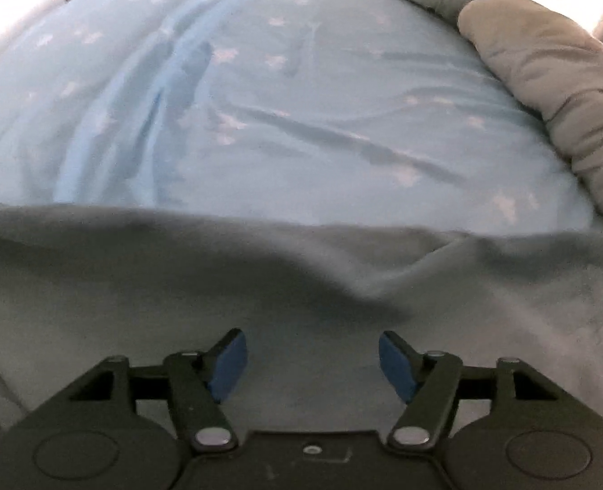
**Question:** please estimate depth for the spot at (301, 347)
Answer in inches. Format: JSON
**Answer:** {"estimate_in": 6.4}

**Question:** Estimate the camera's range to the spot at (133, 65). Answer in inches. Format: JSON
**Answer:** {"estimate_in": 11.1}

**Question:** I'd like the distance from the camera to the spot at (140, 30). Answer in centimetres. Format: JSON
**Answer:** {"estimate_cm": 32.1}

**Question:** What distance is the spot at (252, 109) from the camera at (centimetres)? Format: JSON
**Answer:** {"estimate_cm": 27.8}

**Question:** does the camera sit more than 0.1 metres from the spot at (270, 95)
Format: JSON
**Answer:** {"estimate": true}

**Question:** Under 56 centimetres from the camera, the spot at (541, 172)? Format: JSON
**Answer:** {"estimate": true}

